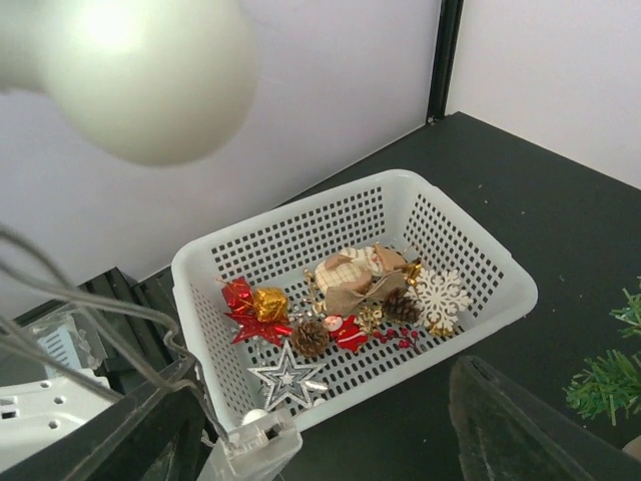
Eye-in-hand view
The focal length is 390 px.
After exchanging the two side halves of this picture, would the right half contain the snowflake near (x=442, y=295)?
no

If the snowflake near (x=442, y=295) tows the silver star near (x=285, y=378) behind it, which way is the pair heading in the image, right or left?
right

